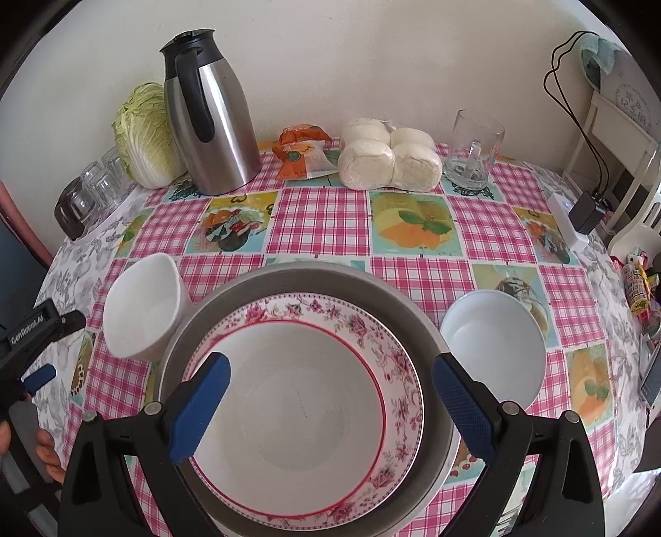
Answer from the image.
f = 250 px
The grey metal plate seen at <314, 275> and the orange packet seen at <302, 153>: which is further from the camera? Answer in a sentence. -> For the grey metal plate seen at <314, 275> versus the orange packet seen at <302, 153>, the deeper object is the orange packet.
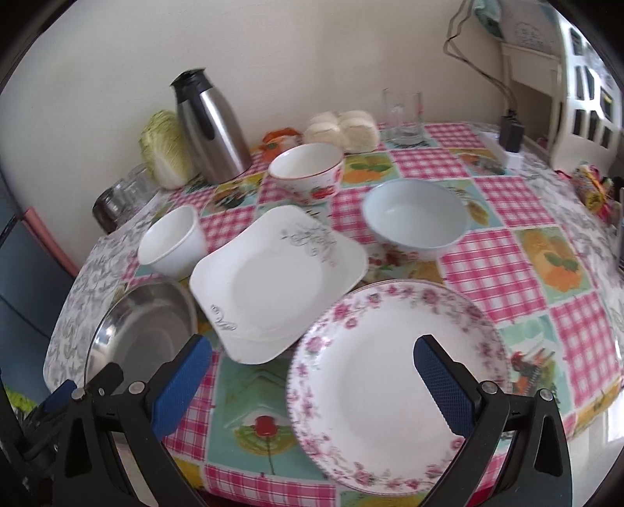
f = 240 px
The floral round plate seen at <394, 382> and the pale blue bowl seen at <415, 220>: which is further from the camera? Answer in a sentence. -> For the floral round plate seen at <394, 382> versus the pale blue bowl seen at <415, 220>, the deeper object is the pale blue bowl.
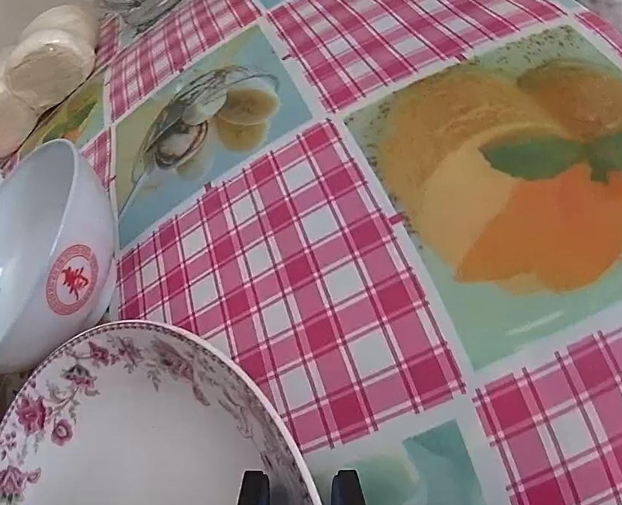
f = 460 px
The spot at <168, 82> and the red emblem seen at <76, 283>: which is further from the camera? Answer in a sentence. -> For the spot at <168, 82> versus the red emblem seen at <76, 283>, the deeper object is the spot at <168, 82>.
